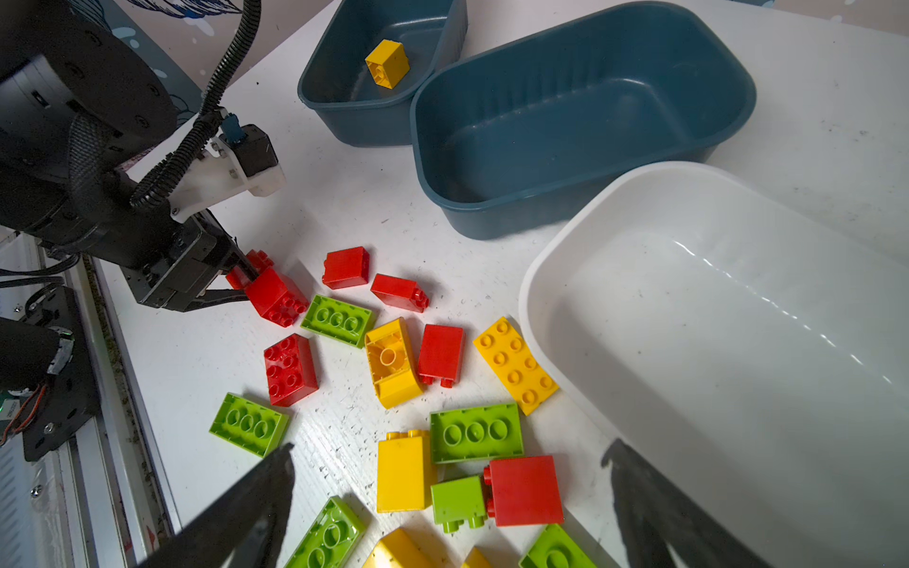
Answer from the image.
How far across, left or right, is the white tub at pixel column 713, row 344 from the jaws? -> Right by 179 mm.
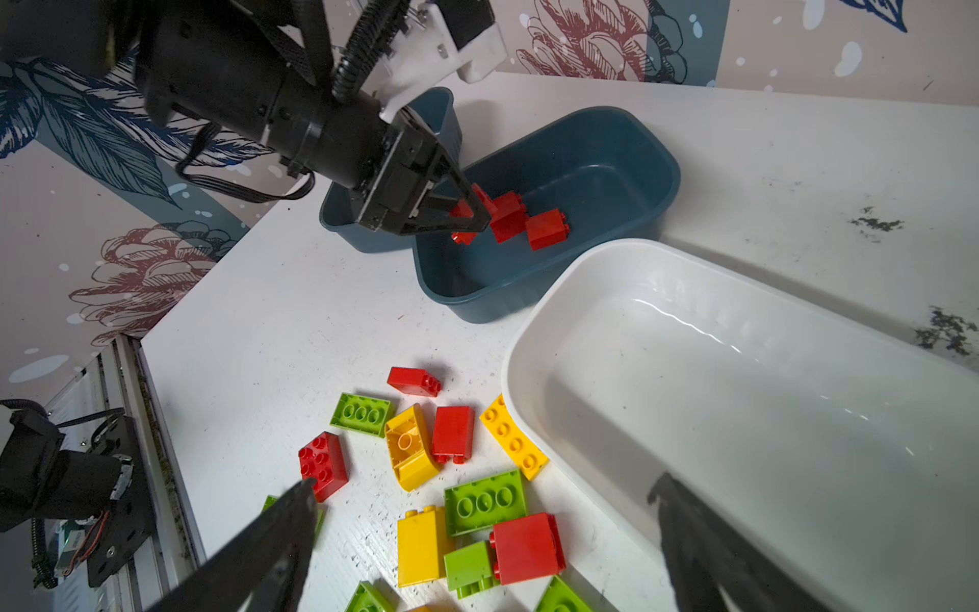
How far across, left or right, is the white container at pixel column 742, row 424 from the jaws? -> Right by 178 mm.
